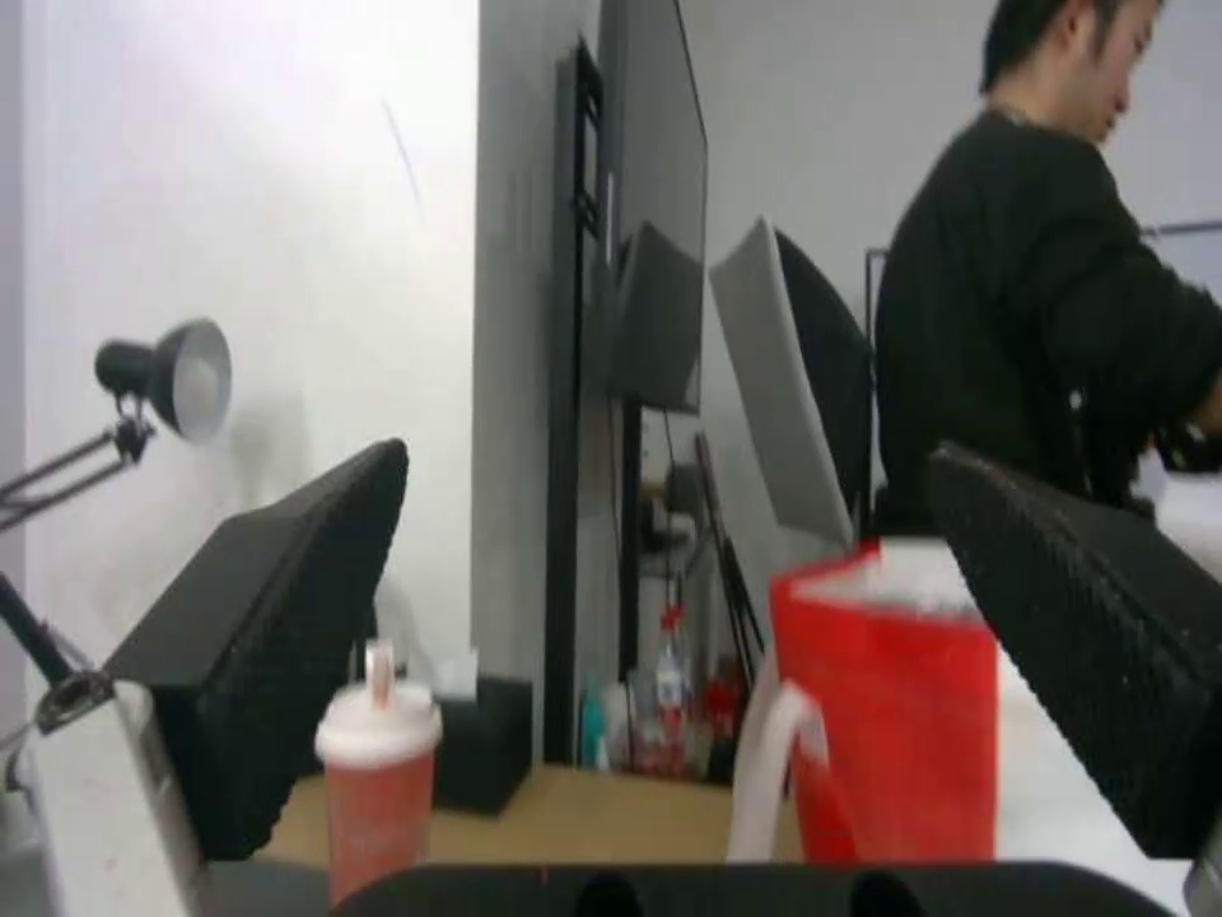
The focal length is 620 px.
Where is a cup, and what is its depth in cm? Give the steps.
Position in the image: (379, 730)
Opposite edges: (327, 776), (433, 765)
Size in pixels = √((433 − 327)² + (776 − 765)²) = 107 px
Actual size ≈ 7.2 cm
Depth = focal length × actual size / size in pixels = 620 × 7.2 / 107 = 41.7 cm
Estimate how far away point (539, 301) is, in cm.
106.7
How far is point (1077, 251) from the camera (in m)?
0.82
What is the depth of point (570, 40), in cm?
115.7
